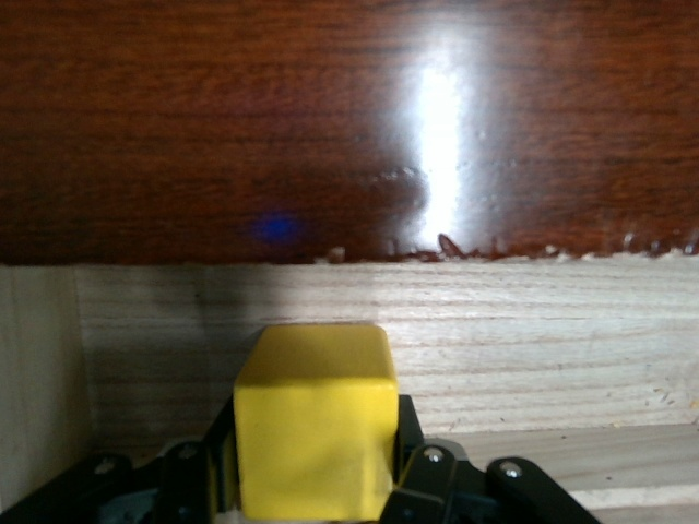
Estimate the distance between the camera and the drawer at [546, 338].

It's 184 millimeters away.

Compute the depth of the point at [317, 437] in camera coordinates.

I'd estimate 128 millimeters.

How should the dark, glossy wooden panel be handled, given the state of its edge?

Gently, avoiding the rough, chipped edge.

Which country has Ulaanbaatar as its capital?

Ulaanbaatar is the capital of Mongolia.

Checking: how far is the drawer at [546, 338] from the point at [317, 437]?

roughly 112 millimeters

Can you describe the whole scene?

A glossy, dark reddish-brown wooden surface with a bright reflection fills the top of the view, and its lower edge is chipped in places. Below it are pale, unpainted wooden boards that look like the inside of a drawer or box. At the bottom, a yellow block sits between the black fingers of a gripper.

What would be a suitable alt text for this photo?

A robot gripper holds a yellow block beside pale wood, below a glossy reddish-brown wooden surface.

